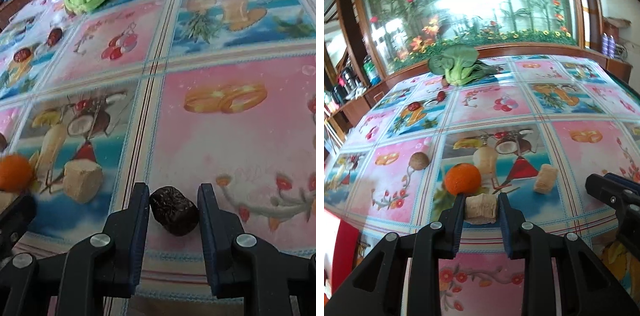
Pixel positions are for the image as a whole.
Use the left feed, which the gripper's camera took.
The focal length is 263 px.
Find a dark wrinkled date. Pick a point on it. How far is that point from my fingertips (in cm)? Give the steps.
Where the fingertips would meet: pixel (174, 195), depth ≈ 12.9 cm
Dark wrinkled date: pixel (174, 211), depth ≈ 11.3 cm
Forward = object depth - fingertip depth = 11.3 - 12.9 = -1.6 cm
Right of the fingertips ≈ 0.0 cm
Down from the fingertips ≈ 0.3 cm
Distance = sqrt(forward^2 + right^2 + down^2) = sqrt((-1.6)^2 + 0.0^2 + 0.3^2) = 1.6 cm
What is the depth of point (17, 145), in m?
0.213
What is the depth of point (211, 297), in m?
0.098
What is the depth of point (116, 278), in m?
0.065
